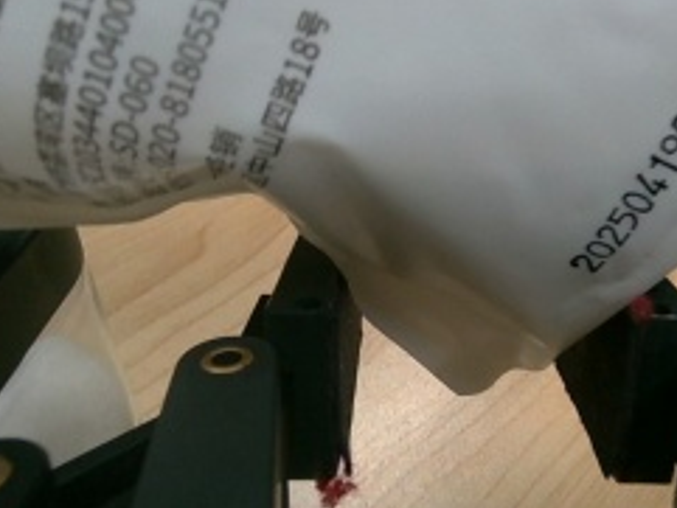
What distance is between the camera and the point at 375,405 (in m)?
0.165

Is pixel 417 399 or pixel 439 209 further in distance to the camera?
pixel 417 399

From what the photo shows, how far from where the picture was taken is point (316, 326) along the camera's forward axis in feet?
0.230

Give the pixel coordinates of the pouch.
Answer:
(476, 315)

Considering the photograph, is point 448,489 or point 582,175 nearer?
point 582,175

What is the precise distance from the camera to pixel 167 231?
22.4 centimetres

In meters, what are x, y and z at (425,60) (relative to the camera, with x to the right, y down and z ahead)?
(0.008, -0.017, 0.052)

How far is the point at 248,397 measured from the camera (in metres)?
0.063

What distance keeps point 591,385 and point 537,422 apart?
0.287 feet

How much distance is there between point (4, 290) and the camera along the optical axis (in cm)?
7.3

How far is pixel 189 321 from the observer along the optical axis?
0.627 feet

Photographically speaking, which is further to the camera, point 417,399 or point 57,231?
point 417,399

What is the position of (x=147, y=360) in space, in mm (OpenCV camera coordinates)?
(-54, 30, 180)

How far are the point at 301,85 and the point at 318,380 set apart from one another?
0.114 feet

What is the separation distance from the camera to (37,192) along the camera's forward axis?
0.237 ft

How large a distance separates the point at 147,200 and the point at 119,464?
29 millimetres

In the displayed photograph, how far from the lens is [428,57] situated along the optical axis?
2.04 inches
